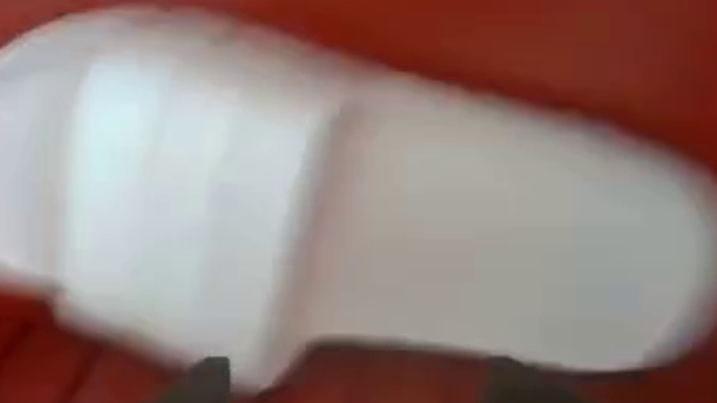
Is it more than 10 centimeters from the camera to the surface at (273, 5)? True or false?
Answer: true
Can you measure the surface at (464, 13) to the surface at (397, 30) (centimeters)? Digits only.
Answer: 2.0
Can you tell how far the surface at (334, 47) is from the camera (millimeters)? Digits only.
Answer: 214
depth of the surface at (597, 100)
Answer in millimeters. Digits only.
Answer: 217
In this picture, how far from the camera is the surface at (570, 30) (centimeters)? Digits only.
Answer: 21.1
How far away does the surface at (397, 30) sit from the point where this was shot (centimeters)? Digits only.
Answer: 21.3
